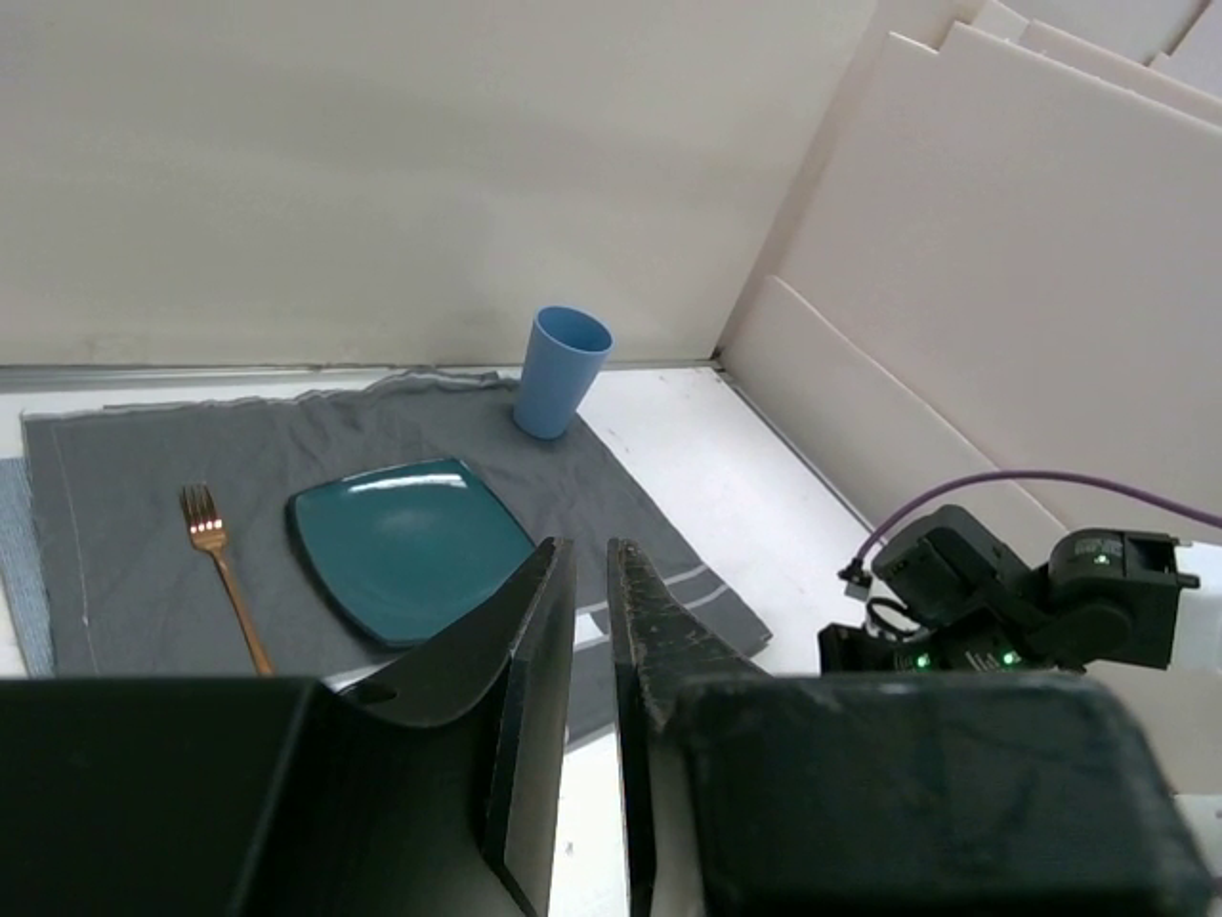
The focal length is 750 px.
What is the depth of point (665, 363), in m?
1.096
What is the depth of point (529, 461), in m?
0.771
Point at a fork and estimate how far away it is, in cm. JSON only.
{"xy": [205, 526], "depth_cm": 56.7}
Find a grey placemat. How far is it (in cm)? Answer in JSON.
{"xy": [138, 600], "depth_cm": 50.6}
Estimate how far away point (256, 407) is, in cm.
68.3
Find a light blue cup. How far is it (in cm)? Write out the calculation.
Location: (569, 344)
Endpoints: (520, 426), (584, 313)
Size in pixels = √((584 − 520)² + (426 − 313)²) = 130 px
Physical size ≈ 13.9 cm
Distance from the camera = focal length × physical size / size in pixels = 750 × 13.9 / 130 = 80.2 cm
